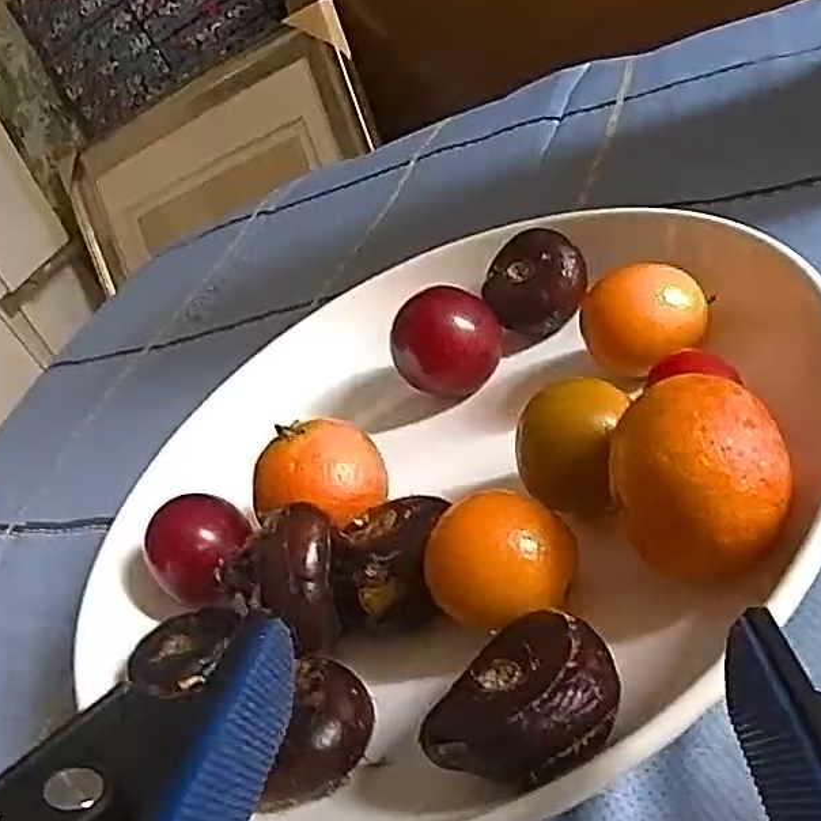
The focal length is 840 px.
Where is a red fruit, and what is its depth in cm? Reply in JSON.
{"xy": [450, 340], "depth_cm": 29.3}
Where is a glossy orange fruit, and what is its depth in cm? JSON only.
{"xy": [699, 450], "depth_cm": 17.6}
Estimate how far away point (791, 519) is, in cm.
17.9
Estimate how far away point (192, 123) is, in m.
1.26
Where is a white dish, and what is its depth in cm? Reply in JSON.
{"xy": [782, 328], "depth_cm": 23.6}
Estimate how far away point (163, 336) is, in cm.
54.3
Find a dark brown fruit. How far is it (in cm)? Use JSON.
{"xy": [533, 703], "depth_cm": 16.1}
